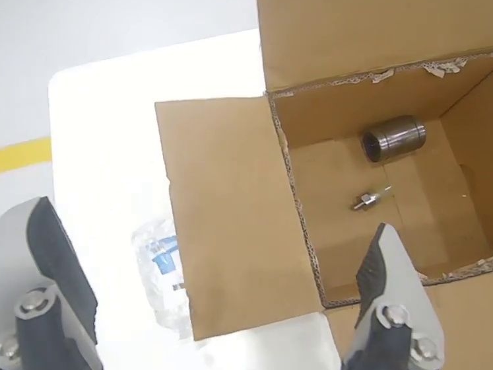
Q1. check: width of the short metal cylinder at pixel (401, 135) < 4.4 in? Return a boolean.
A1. True

